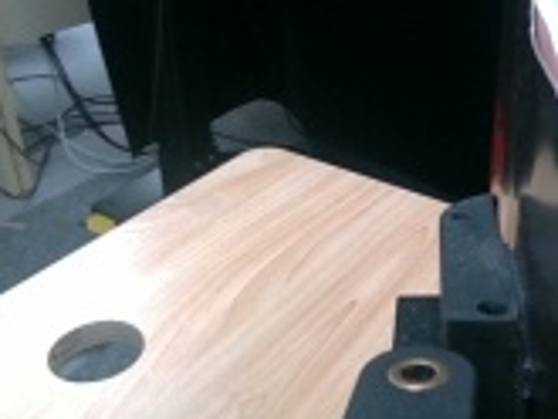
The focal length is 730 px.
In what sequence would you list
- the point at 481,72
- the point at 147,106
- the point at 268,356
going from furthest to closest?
the point at 147,106
the point at 481,72
the point at 268,356

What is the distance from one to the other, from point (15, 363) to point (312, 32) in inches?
50.19

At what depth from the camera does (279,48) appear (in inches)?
66.27

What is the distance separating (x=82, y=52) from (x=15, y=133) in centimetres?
33.4

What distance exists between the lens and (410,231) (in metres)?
0.522

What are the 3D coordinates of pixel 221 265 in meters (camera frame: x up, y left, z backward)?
(-0.037, 0.035, -0.498)

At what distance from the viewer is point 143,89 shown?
153.5cm

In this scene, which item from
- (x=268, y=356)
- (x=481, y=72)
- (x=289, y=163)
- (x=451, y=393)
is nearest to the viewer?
(x=451, y=393)

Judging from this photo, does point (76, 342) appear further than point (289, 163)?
No

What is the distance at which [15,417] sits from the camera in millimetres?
397

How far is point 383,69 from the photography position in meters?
1.513

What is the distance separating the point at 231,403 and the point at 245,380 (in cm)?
1.7

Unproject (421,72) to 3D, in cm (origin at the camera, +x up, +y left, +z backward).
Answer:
(27.6, -28.7, -145.4)

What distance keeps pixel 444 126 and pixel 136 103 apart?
0.616m

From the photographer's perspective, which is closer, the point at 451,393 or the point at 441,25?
the point at 451,393

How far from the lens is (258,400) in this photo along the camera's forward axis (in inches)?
15.51

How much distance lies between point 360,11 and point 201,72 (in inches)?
13.74

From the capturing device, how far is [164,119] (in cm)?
157.5

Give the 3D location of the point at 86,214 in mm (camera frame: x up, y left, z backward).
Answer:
(-11, 391, -1659)

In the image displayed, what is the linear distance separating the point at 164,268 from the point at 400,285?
153mm

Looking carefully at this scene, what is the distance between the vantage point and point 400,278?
47.7 cm

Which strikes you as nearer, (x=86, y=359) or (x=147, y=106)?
(x=86, y=359)

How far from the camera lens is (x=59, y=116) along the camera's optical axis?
1.922m
